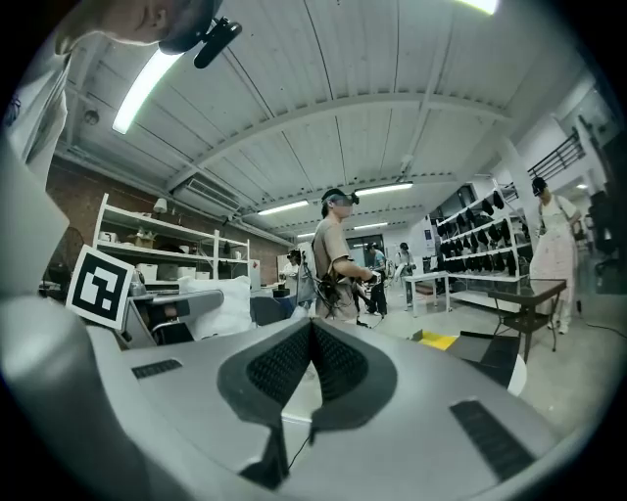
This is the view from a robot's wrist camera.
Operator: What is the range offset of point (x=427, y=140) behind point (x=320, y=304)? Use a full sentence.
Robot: The range offset of point (x=427, y=140) beyond point (x=320, y=304) is 0.80 metres.
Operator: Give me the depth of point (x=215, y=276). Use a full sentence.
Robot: The camera sees point (x=215, y=276) at a depth of 2.42 metres.
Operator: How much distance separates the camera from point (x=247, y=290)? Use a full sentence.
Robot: The camera is separated from point (x=247, y=290) by 0.22 metres.
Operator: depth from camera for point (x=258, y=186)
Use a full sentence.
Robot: The depth of point (x=258, y=186) is 2.82 metres.
